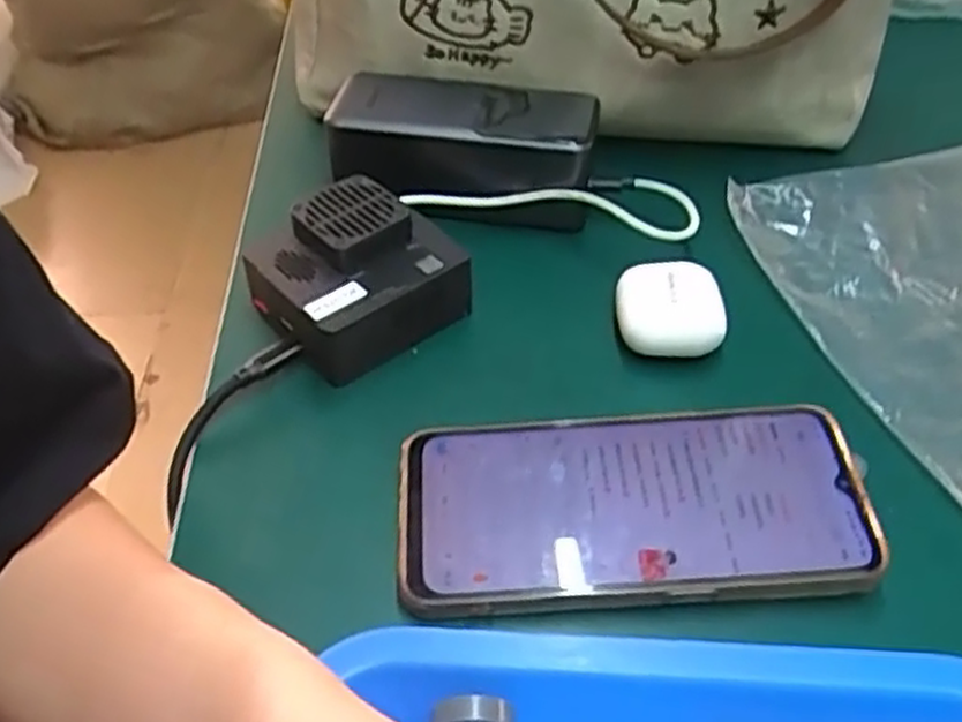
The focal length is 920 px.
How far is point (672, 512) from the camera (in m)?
0.33
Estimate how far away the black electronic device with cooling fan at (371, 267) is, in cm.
40.1
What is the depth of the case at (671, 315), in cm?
40.0
